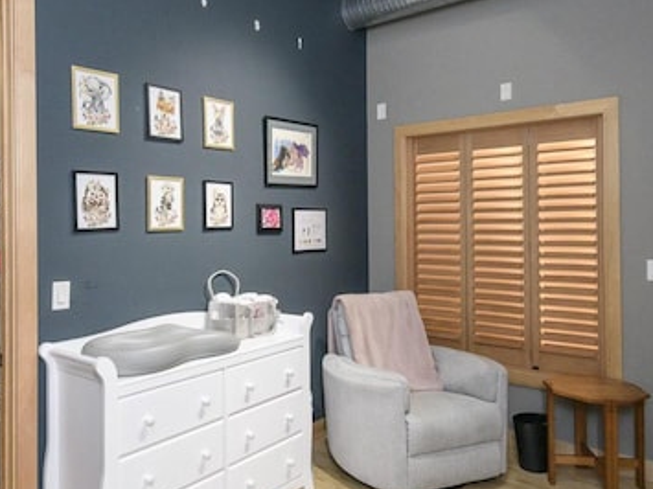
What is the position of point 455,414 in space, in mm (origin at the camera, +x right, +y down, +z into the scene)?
(635, 842, 2719)

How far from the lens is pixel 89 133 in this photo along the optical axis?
7.35ft

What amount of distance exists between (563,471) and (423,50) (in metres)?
2.75

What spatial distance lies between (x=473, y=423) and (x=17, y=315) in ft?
7.08

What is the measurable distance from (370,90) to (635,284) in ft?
7.02

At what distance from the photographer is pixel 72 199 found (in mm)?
2188

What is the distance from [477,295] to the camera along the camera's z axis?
3574 mm

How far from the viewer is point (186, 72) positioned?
8.64 feet

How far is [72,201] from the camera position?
2188 mm

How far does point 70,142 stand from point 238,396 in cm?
130

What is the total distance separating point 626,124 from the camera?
3.01 metres

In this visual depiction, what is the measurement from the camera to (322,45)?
356 cm

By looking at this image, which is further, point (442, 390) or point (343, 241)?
point (343, 241)

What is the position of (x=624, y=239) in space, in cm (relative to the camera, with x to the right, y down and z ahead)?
(165, -3, 305)

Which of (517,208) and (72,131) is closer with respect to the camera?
(72,131)

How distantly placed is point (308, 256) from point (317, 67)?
1254 millimetres

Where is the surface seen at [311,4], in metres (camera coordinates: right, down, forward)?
(-0.10, -1.58, 3.45)

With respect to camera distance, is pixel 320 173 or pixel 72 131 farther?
pixel 320 173

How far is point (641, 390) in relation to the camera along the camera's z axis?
2.83 metres

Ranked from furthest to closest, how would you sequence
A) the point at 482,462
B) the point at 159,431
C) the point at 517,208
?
1. the point at 517,208
2. the point at 482,462
3. the point at 159,431

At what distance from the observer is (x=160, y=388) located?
2015 millimetres

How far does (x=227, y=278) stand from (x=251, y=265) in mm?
191

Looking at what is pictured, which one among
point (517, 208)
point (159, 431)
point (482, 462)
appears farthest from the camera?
point (517, 208)
